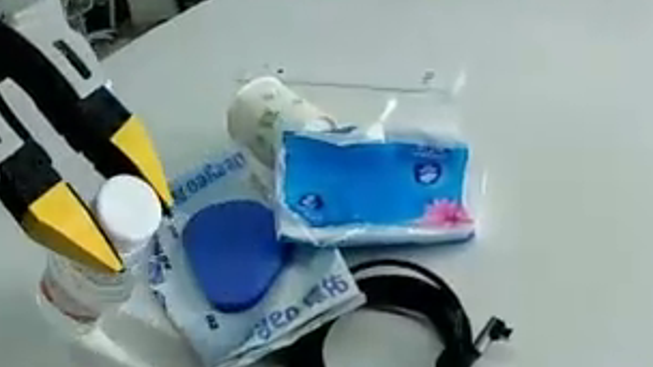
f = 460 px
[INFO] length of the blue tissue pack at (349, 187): 14cm
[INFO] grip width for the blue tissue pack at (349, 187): 8cm
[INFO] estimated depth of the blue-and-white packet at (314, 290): 29cm
